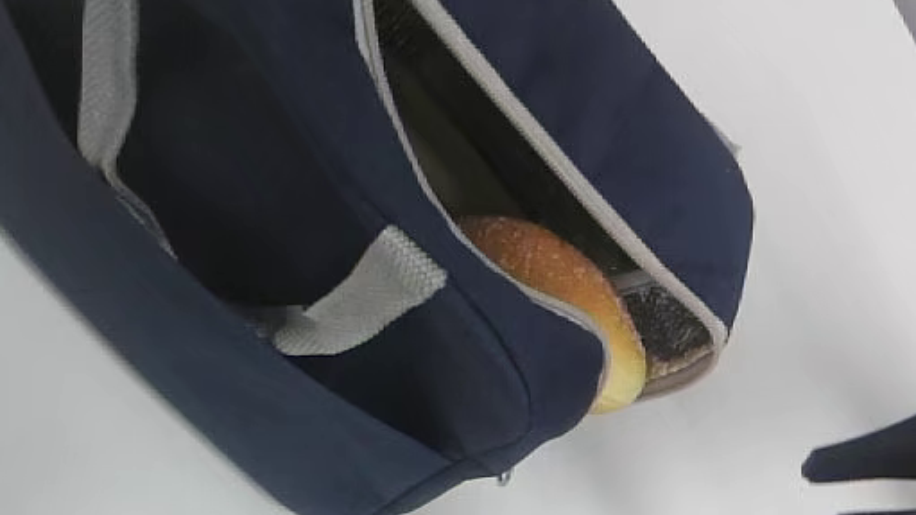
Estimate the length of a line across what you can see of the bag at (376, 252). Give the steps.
Actual span ≈ 27.1 cm
Edge pixels: (25, 252), (748, 252)
Span in pixels = 748 - 25 = 723 px
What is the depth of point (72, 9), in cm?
25.4
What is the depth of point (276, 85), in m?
0.230
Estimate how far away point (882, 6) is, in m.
0.670
